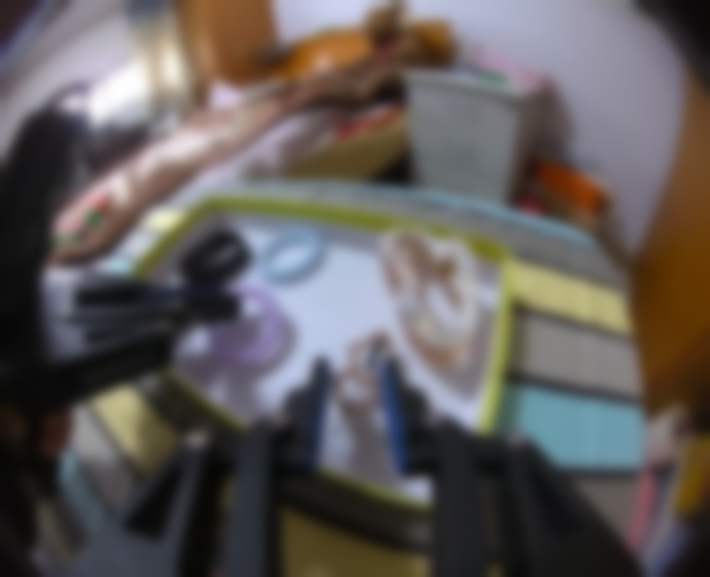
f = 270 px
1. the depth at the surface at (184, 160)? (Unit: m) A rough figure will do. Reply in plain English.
I'd say 0.61 meters.
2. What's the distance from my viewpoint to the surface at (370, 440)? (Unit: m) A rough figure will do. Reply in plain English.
Looks like 0.12 meters.
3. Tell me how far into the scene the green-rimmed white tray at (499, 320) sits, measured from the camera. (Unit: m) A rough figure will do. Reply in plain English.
I'd estimate 0.13 meters.
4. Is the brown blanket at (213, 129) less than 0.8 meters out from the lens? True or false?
False.
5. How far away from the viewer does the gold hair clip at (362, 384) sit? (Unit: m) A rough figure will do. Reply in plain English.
0.12 meters, roughly.
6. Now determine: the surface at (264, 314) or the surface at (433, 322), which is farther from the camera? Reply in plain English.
It's the surface at (264, 314).
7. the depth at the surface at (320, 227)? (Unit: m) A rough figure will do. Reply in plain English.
I'd estimate 0.21 meters.
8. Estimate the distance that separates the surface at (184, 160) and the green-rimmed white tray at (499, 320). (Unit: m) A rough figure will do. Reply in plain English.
It comes to 0.85 meters.
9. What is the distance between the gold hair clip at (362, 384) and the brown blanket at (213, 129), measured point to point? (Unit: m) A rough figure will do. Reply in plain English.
About 1.33 meters apart.
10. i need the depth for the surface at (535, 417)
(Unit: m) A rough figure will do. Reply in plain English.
0.11 meters, roughly.
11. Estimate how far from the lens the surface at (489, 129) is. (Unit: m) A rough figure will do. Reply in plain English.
Its depth is about 0.61 meters.
